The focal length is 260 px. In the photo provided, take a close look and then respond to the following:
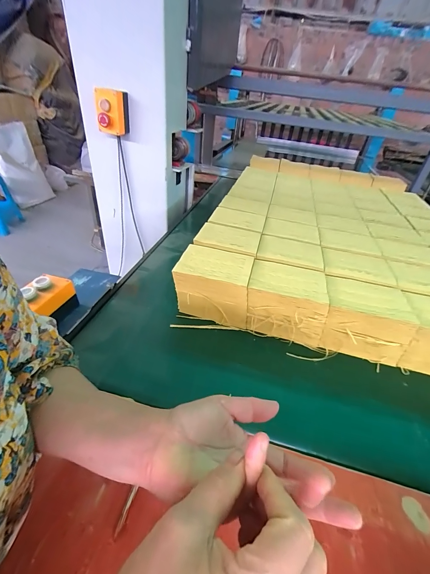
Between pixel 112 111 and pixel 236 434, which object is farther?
pixel 112 111

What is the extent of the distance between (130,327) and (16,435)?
0.357 metres

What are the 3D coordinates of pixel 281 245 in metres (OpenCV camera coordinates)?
(0.173, -0.108, 0.690)

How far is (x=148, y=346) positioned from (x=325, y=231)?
1.997 feet

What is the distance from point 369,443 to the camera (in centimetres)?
43.8

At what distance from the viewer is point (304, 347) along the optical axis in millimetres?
574

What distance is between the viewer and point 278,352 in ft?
1.833

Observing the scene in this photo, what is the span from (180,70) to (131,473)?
1049mm

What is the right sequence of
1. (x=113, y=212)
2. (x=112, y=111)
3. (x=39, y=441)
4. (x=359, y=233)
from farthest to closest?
(x=113, y=212) > (x=359, y=233) > (x=112, y=111) > (x=39, y=441)

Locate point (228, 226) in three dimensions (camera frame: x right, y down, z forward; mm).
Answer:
(39, -171, 747)

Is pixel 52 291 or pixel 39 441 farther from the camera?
pixel 52 291

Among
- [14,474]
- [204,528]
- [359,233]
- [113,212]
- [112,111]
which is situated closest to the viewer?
[204,528]

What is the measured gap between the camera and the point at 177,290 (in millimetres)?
579

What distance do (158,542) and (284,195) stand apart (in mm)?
1047

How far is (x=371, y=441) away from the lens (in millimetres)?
440

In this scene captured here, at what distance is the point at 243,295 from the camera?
549mm

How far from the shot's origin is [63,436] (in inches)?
9.63

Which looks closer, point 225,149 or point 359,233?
point 359,233

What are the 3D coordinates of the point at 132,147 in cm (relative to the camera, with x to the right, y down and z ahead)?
(-26.9, -45.7, 86.6)

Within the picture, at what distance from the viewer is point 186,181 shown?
42.10 inches

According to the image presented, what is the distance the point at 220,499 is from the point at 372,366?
1.668ft

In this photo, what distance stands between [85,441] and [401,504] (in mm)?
433

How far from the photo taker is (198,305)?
59.0 cm
